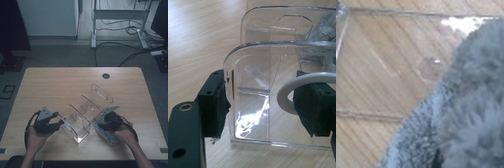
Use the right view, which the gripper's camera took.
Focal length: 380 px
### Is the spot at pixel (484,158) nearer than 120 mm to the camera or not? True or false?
True

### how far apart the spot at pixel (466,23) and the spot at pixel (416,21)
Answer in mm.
Estimated: 19 mm.

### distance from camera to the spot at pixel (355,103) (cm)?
The camera is 13.9 cm from the spot at pixel (355,103).

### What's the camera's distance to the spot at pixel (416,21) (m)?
The spot at pixel (416,21) sits about 0.147 m away.

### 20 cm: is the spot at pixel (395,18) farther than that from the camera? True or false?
False

